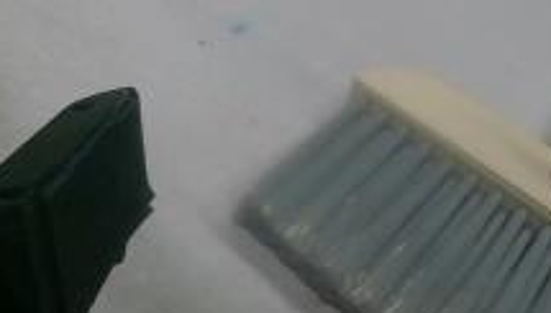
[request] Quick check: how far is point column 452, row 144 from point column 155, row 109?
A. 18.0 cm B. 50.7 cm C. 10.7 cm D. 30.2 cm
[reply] C.
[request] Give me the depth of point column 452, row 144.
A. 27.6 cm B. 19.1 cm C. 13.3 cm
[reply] B.
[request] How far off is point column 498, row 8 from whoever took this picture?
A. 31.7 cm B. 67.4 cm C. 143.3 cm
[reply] A.
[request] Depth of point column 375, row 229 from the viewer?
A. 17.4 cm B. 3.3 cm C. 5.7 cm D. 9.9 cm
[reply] A.
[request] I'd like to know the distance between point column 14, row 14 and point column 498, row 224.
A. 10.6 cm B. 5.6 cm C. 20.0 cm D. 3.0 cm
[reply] C.
